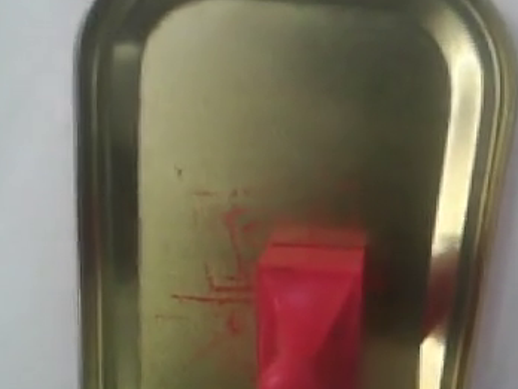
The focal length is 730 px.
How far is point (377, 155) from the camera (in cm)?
15.4
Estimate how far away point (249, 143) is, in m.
0.159
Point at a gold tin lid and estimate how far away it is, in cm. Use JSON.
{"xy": [100, 277], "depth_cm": 17.4}
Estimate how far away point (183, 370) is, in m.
0.176
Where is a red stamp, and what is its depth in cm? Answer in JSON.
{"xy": [308, 350], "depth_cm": 12.4}
